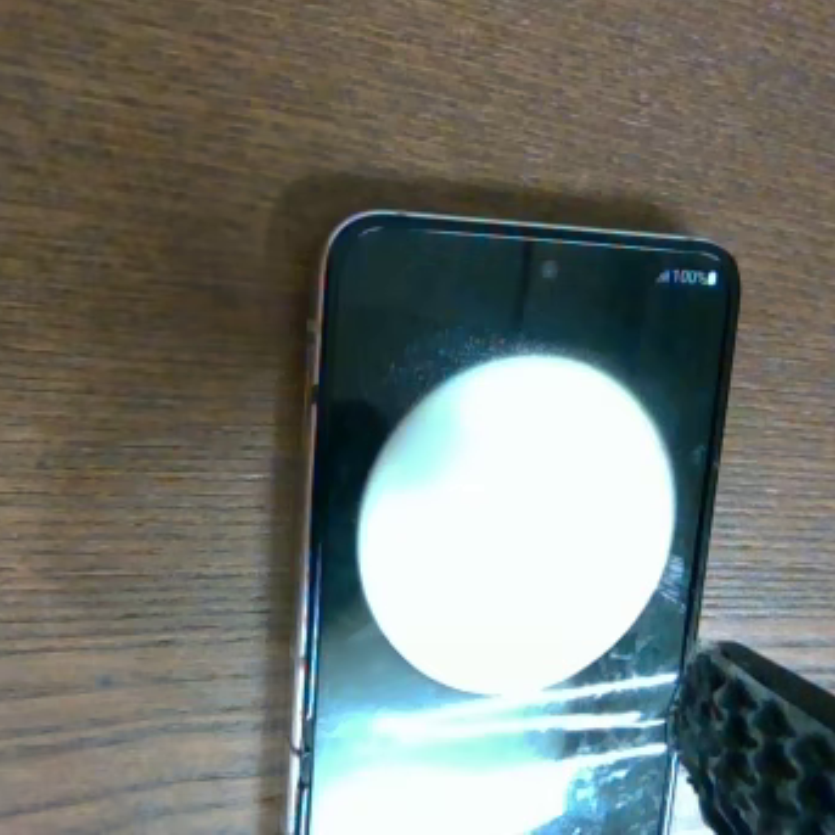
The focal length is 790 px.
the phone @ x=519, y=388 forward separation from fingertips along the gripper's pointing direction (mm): 41
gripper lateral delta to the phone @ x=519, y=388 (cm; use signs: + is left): -3.1
